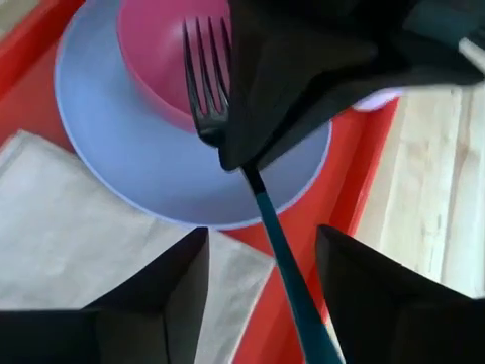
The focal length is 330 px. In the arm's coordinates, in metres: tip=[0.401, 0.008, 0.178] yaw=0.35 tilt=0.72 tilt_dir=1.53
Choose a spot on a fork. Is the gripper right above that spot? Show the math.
Fork: pixel (306, 314)
Going straight down, the gripper lands at: (262, 238)
Offset right in the picture ≈ 0.001 m
Offset up in the picture ≈ -0.022 m
Picture right, in the arm's axes = (cos(yaw), sin(yaw)) = (cos(0.35), sin(0.35)) = (0.939, 0.343)
Picture up, in the arm's axes = (-sin(yaw), cos(yaw)) = (-0.343, 0.939)
Move = offset right × picture right + offset up × picture up = 0.001 × (0.939, 0.343) + (-0.022) × (-0.343, 0.939) = (0.008, -0.020) m
Goal = tip + move = (0.401, 0.008) + (0.008, -0.020) = (0.409, -0.012) m
Distance to move = √(0.008² + (-0.020)²) = 0.022 m
Lined up (within 0.02 m)? 0.022 ≥ 0.02, so no
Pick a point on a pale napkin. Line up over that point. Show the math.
Pale napkin: pixel (40, 242)
Going straight down, the gripper lands at: (262, 238)
Offset right in the picture ≈ -0.101 m
Offset up in the picture ≈ 0.015 m
Picture right, in the arm's axes = (cos(yaw), sin(yaw)) = (cos(0.35), sin(0.35)) = (0.939, 0.343)
Picture up, in the arm's axes = (-sin(yaw), cos(yaw)) = (-0.343, 0.939)
Move = offset right × picture right + offset up × picture up = -0.101 × (0.939, 0.343) + 0.015 × (-0.343, 0.939) = (-0.100, -0.021) m
Goal = tip + move = (0.401, 0.008) + (-0.100, -0.021) = (0.301, -0.013) m
Distance to move = √((-0.100)² + (-0.021)²) = 0.102 m
Lined up to begin with (within 0.02 m)? 0.102 ≥ 0.02, so no
